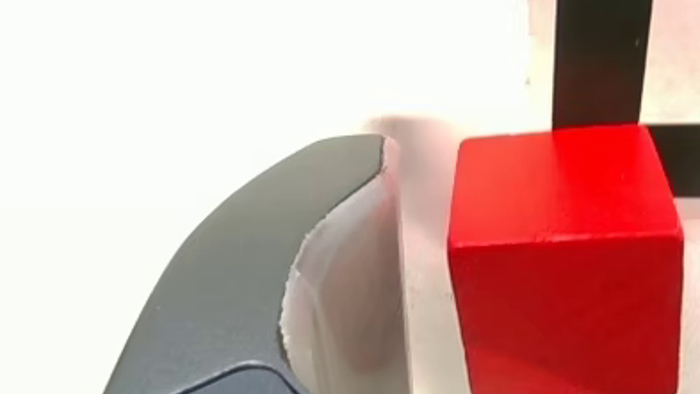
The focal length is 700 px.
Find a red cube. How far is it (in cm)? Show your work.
Pixel: (563, 241)
Edge pixels: (450, 268), (681, 260)
Size in pixels = sqrt((681 - 450)^2 + (268 - 260)^2) = 231 px
Physical size ≈ 3.9 cm
Distance from the camera = focal length * physical size / size in pixels = 700 * 3.9 / 231 = 11.8 cm
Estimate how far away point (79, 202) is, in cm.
18.1
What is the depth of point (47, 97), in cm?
16.5
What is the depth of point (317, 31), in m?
0.146
